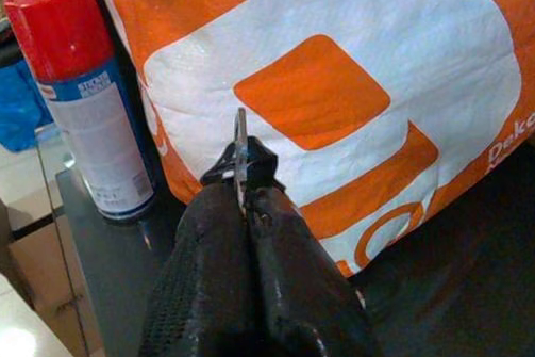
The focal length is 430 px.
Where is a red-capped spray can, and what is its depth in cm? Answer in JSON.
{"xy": [53, 12], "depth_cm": 27.9}
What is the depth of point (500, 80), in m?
0.26
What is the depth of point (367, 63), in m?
0.22
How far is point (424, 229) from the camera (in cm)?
33.7
